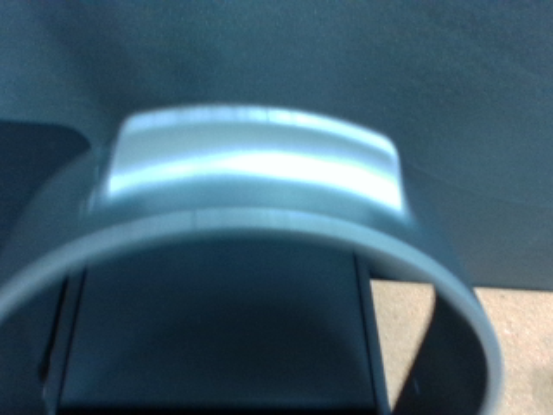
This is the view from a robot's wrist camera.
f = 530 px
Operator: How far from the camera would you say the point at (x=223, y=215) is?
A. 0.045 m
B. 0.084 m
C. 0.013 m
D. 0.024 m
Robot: B
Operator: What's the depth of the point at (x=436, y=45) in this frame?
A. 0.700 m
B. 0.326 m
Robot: B
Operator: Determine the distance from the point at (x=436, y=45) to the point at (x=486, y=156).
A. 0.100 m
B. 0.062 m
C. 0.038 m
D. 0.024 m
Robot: A
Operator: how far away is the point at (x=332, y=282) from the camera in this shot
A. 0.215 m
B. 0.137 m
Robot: A
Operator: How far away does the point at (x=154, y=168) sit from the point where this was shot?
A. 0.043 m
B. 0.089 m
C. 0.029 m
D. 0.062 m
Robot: B
